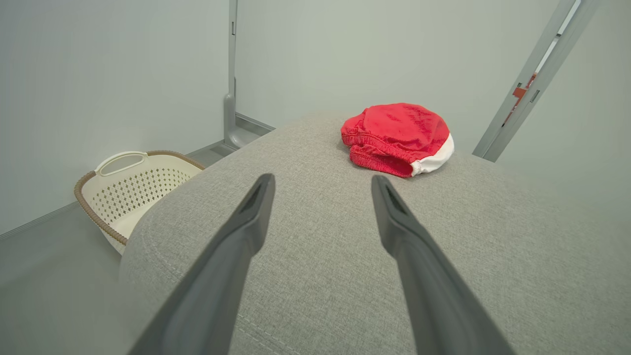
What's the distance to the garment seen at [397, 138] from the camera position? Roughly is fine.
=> 35 cm
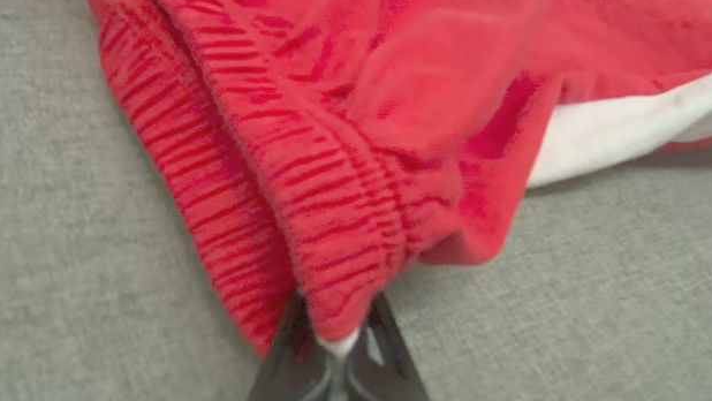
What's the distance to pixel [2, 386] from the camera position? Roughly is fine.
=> 8 cm
